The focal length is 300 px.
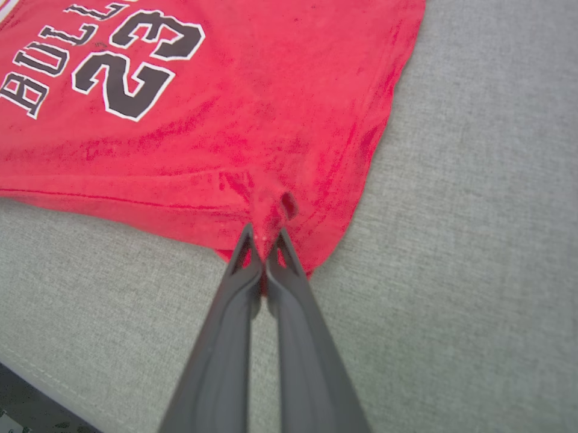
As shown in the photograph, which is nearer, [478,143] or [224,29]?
[478,143]

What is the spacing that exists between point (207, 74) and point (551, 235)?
0.690ft

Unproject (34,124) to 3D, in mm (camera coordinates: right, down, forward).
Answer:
(-181, -66, 187)

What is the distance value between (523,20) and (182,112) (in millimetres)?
236

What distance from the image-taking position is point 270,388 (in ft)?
0.43

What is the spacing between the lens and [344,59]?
7.39 inches

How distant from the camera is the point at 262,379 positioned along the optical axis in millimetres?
128

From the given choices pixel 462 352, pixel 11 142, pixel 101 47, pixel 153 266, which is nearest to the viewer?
pixel 462 352

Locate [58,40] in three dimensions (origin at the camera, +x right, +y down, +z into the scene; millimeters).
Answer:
(-195, -150, 222)

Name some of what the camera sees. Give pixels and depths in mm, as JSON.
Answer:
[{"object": "garment", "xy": [214, 121], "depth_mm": 176}]

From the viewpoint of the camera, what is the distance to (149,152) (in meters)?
0.17

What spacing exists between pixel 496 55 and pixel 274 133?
149 millimetres

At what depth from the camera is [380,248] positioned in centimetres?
14.7

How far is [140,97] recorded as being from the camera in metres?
0.19

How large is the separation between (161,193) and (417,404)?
0.515 ft

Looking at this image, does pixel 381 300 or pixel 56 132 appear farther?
pixel 56 132

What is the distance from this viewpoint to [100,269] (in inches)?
6.13

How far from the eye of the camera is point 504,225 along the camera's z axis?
0.484ft
